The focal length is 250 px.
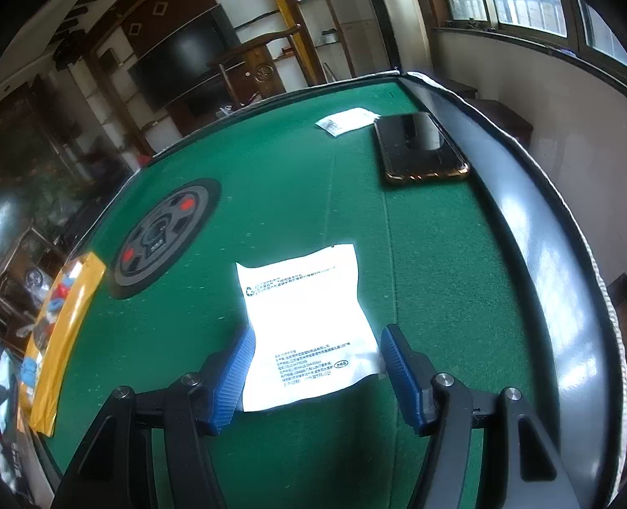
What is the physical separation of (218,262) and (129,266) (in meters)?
0.183

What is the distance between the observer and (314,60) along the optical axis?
1.704 metres

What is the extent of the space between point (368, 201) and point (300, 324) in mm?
132

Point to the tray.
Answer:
(72, 312)

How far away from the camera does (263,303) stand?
0.127m

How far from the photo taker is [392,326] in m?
0.106

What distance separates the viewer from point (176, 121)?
225.4 centimetres

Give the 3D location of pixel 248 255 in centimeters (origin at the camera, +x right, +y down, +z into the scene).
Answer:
(-5.6, 0.1, 21.6)

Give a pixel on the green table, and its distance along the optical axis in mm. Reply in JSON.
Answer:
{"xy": [272, 184], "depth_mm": 282}

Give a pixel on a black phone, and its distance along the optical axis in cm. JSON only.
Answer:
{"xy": [420, 148], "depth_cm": 22.8}

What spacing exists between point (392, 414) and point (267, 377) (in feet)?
0.213

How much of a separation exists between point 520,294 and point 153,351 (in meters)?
0.282

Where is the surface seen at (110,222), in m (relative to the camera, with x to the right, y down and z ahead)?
(-0.510, -0.087, 0.483)

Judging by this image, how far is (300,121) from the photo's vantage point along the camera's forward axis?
410 millimetres

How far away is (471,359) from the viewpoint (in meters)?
0.106

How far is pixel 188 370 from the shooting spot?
0.517ft

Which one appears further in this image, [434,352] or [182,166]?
[182,166]

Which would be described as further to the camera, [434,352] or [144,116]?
[144,116]

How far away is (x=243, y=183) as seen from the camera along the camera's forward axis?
1.025 ft

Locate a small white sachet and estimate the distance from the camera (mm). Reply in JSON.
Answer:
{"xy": [345, 121], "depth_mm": 338}

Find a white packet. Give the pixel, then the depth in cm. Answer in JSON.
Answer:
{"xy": [308, 321], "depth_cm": 12.2}

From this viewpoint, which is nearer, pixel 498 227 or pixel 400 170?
pixel 498 227
